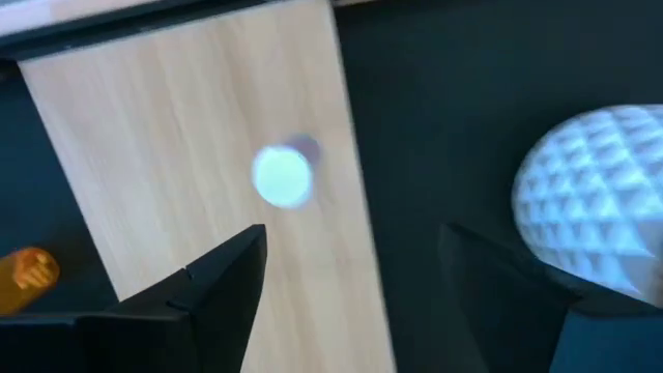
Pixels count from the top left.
> Which way, and how far, should the hand shift sideways to be centered on the white cap?
Left 3.2 cm.
> If the end effector travels 7 cm straight along where it's pointed, does it stop short of the white cap? Reply YES or NO.
NO.
> up/down in my cam frame to face the white cap
Up.
